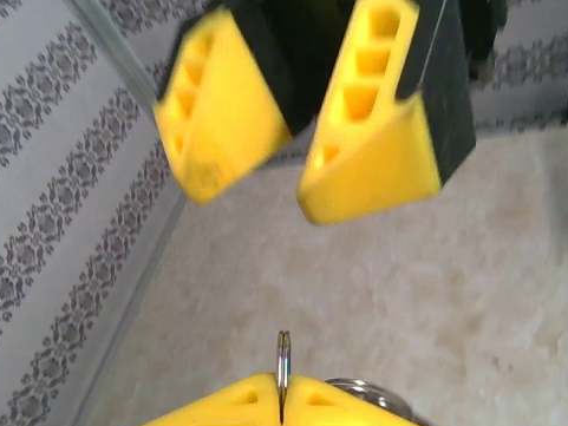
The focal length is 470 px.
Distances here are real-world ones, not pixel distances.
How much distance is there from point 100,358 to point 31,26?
1.795 feet

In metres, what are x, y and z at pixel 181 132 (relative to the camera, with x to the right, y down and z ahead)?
(-0.034, -0.026, 0.154)

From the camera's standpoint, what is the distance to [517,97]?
0.77m

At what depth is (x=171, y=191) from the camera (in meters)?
1.00

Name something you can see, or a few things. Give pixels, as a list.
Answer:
- thin keyring [284,356]

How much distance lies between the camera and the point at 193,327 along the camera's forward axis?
73.5cm

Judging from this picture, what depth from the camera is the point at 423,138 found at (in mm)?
117

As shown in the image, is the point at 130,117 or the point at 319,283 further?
the point at 130,117

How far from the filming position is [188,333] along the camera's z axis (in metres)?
0.73

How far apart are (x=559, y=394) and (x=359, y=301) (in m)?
0.26

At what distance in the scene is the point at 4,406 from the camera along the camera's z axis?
62.9cm

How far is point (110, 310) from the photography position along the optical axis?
0.81 meters

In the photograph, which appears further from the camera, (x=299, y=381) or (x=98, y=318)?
(x=98, y=318)

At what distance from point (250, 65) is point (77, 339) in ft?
2.34

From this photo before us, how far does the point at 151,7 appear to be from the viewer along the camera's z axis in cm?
79.8

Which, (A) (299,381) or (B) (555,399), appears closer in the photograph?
(A) (299,381)

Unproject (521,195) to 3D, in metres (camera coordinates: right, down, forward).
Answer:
(0.335, -0.025, 0.657)

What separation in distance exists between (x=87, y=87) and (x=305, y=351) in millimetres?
588
